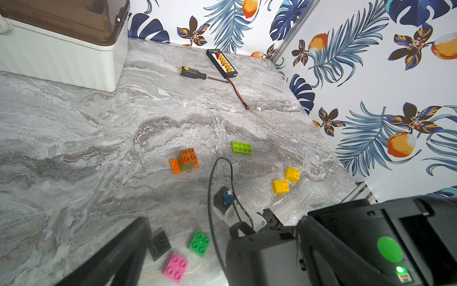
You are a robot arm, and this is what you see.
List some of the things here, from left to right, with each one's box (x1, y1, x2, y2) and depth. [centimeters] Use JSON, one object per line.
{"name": "white plastic container", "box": [0, 19, 128, 92], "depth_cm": 33.3}
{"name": "black square block", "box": [148, 231, 171, 261], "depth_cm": 27.9}
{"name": "pink toy brick", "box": [164, 253, 189, 285], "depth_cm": 27.5}
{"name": "orange toy brick", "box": [170, 158, 199, 174], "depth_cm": 37.2}
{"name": "yellow black screwdriver", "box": [180, 66, 230, 83], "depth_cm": 52.6}
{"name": "orange toy brick", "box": [180, 148, 198, 168], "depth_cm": 37.2}
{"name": "green toy brick", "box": [189, 231, 210, 258], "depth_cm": 30.6}
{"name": "black power strip", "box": [206, 49, 238, 79], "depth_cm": 63.3}
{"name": "green toy brick", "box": [232, 141, 252, 155], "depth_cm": 47.5}
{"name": "yellow toy brick", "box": [272, 179, 289, 194], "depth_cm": 45.7}
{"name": "yellow toy brick", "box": [285, 168, 300, 183], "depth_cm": 49.6}

